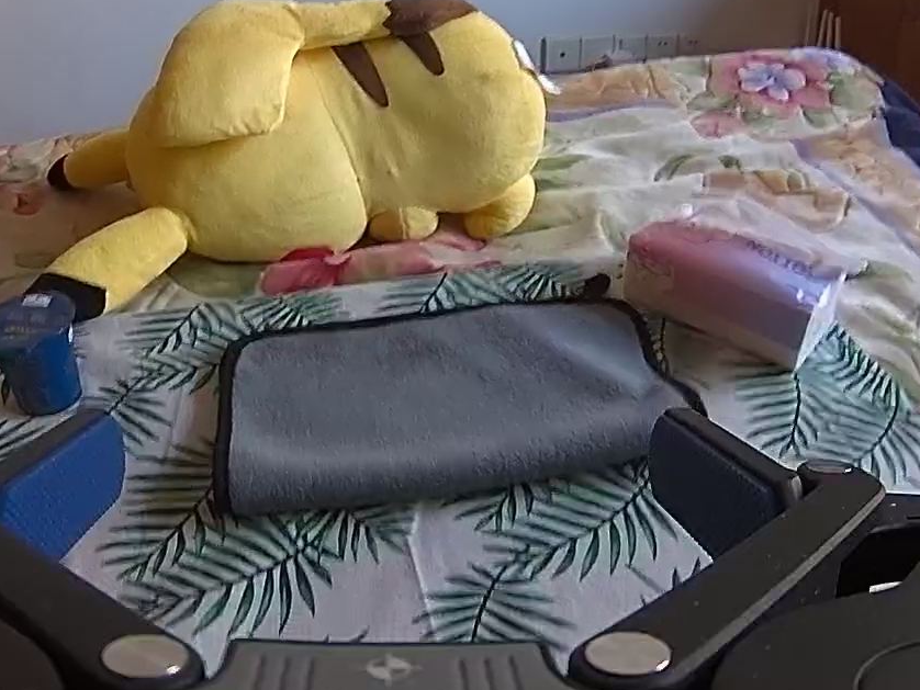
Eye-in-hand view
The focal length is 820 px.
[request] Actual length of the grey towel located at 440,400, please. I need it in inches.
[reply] roughly 11 inches
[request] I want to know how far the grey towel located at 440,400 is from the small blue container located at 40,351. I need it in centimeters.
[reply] roughly 25 centimeters
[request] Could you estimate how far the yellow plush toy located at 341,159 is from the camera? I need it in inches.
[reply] roughly 27 inches
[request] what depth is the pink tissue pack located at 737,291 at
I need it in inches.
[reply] roughly 21 inches
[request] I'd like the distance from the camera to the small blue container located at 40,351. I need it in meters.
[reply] roughly 0.48 meters
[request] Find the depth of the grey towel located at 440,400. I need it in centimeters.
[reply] roughly 50 centimeters
